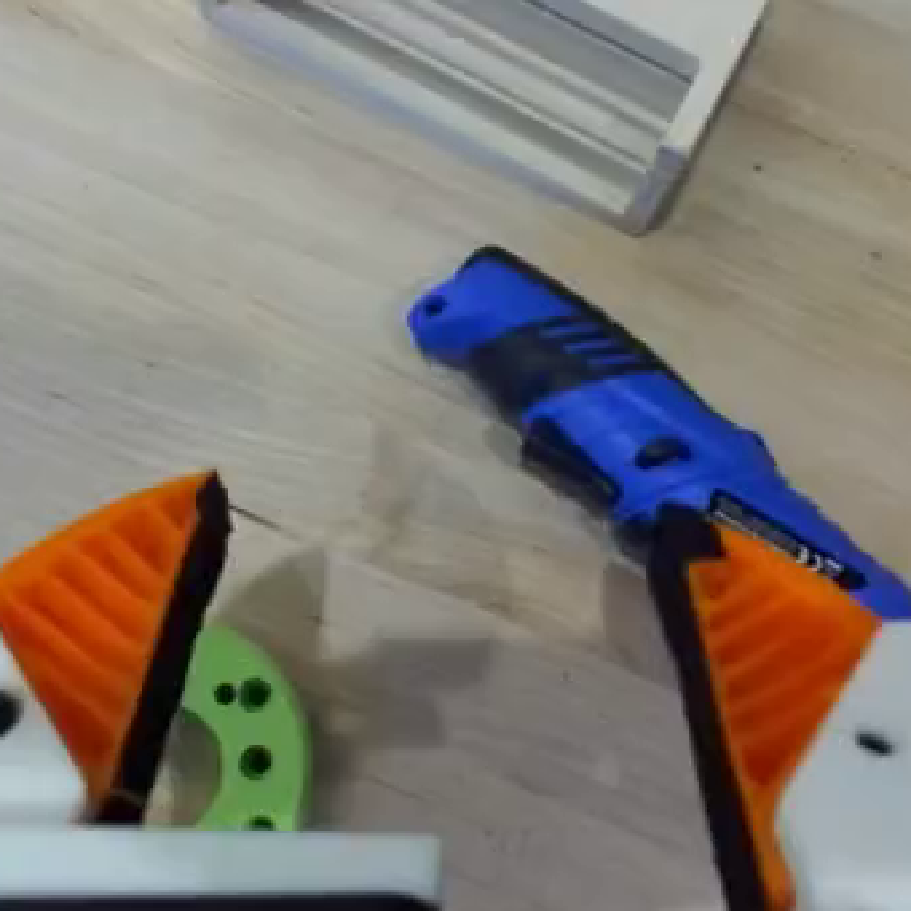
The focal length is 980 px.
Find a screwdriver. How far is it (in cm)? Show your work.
Position in the image: (641, 422)
Opposite edges: (612, 526), (712, 411)
Span in the image = √((712 − 612)² + (526 − 411)²) = 152 px
Real span ≈ 4.7 cm
Depth = focal length × real span ÷ span in the image = 980 × 4.7 ÷ 152 = 30.3 cm
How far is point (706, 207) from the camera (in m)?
0.360
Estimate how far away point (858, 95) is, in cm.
37.7
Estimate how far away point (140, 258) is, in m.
0.338
